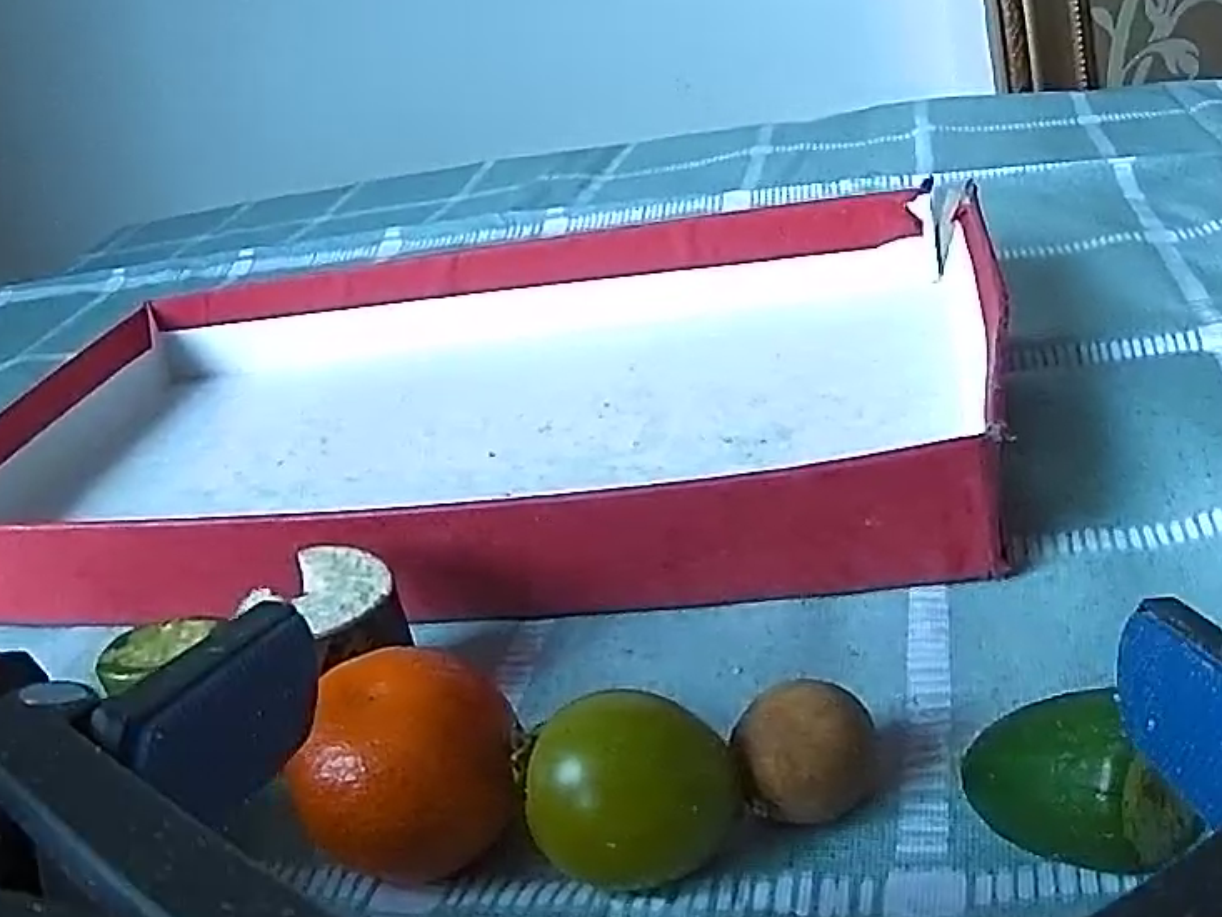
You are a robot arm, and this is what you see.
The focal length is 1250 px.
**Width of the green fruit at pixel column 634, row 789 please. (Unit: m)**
0.034 m

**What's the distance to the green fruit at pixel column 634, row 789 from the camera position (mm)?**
186 mm

